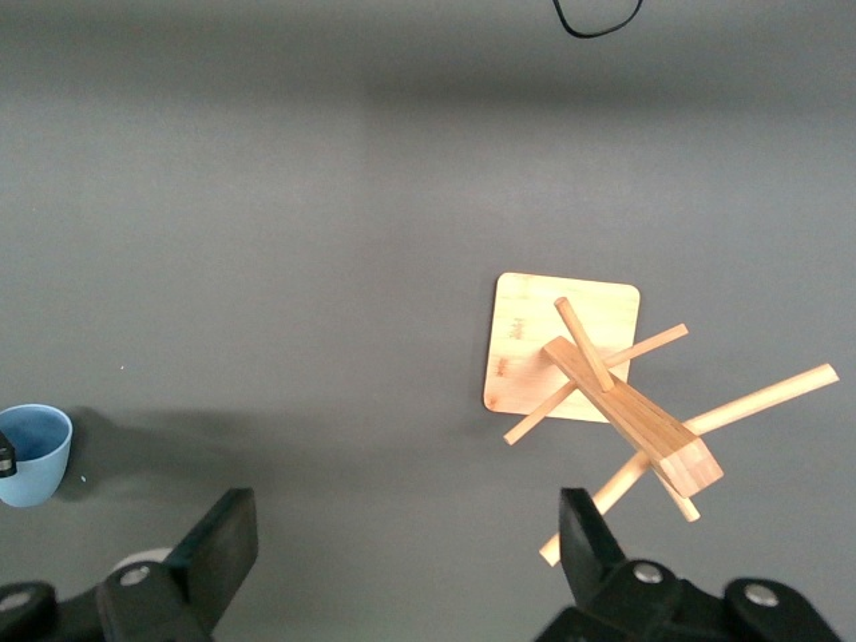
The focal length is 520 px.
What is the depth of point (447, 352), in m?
0.601
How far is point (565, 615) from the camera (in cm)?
8.6
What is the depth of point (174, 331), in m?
0.606
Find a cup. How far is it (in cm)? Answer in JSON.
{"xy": [36, 428], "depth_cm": 57.9}
